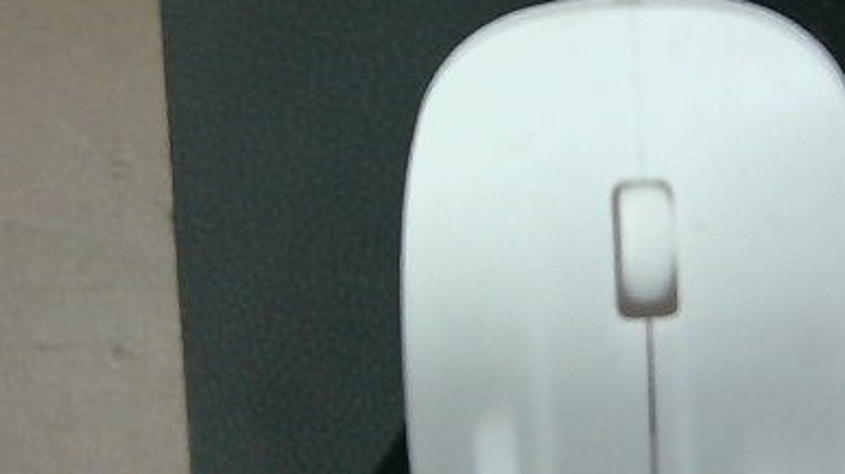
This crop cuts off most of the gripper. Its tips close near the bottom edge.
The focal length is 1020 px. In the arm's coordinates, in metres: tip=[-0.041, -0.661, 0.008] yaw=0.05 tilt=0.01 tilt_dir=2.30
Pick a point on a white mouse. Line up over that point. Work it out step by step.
White mouse: pixel (645, 381)
Where the gripper would land: (635, 459)
Offset right in the image ≈ -0.001 m
Offset up in the image ≈ 0.025 m
Image right, in the arm's axes = (cos(yaw), sin(yaw)) = (cos(0.05), sin(0.05)) = (0.999, 0.050)
Image up, in the arm's axes = (-sin(yaw), cos(yaw)) = (-0.050, 0.999)
Move = offset right · image right + offset up · image up = -0.001 · (0.999, 0.050) + 0.025 · (-0.050, 0.999) = (-0.002, 0.025) m
New position = tip + move = (-0.041, -0.661) + (-0.002, 0.025) = (-0.043, -0.636) m
Length of the move = √((-0.002)² + 0.025²) = 0.025 m
Lined up before the move (within 0.02 m)? 0.025 ≥ 0.02, so no
